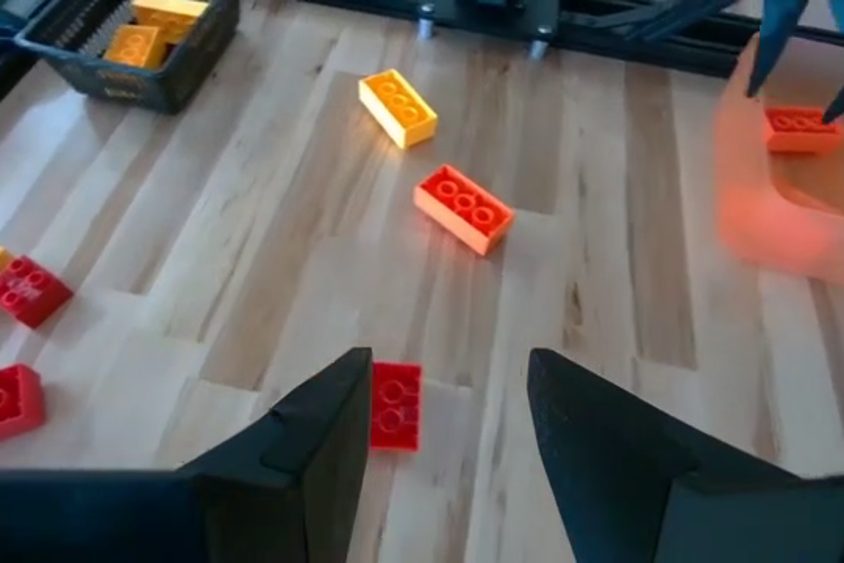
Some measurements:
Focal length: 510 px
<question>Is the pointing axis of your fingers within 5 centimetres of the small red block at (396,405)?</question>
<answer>No</answer>
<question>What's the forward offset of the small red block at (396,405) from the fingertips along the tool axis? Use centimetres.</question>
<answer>About 14.4 centimetres</answer>
